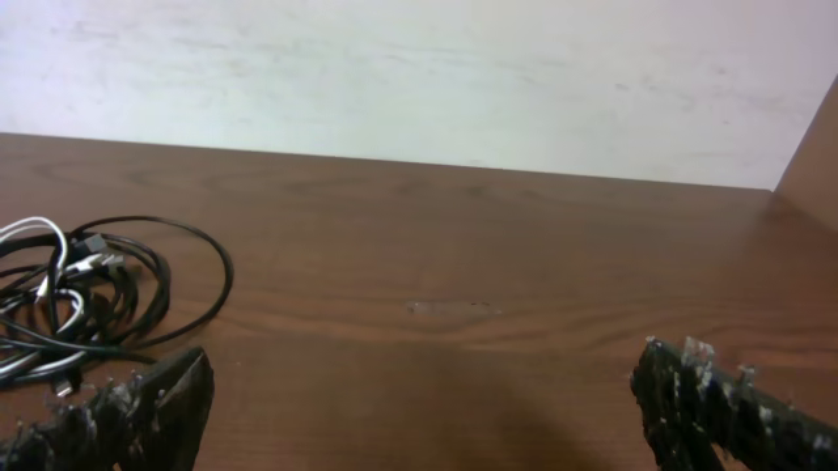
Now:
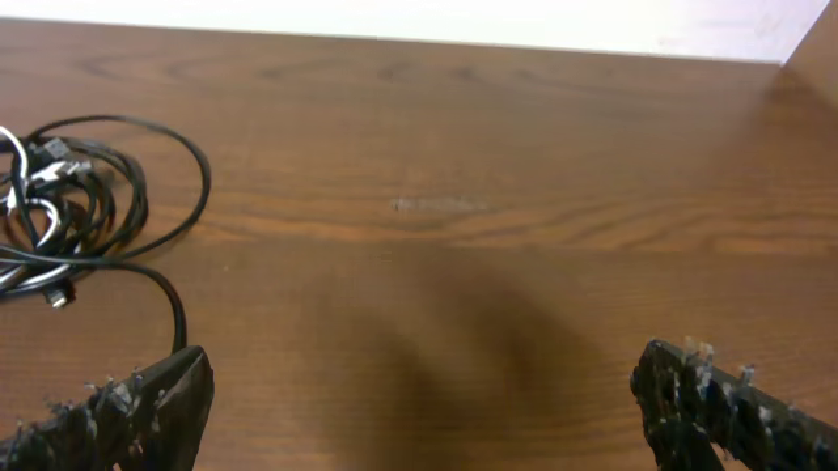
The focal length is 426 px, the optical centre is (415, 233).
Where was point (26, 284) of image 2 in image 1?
[37, 371]
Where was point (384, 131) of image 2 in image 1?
[400, 239]
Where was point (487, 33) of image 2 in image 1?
[496, 158]
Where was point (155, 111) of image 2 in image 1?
[189, 216]
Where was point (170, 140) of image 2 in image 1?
[199, 241]
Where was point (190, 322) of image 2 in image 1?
hidden
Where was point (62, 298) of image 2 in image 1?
[68, 388]
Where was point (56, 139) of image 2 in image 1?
[97, 235]
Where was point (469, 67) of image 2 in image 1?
[480, 186]
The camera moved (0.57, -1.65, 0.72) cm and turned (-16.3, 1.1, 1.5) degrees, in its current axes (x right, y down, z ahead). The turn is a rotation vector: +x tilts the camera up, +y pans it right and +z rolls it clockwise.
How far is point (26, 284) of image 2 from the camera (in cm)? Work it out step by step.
In image 1: (37, 371)
Lens distortion: small
With the camera's turn undone = (37, 371) rotated by (16.3, -1.1, -1.5) degrees = (44, 256)
Parallax in y = 256 - 284 = -28 px
Pixels from centre = 256 - 233 = 23 px
Depth = (focal length * move down - pixels from centre * move ahead) / parallax = (426 * (-1.65) - 23 * 0.72) / (-28) = (-702.9 - 16.56) / (-28) = -719.46 / (-28) = 25.7 cm
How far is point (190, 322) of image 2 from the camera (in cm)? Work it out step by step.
In image 1: hidden, so can't triangulate
Estimated depth: about 27.0 cm
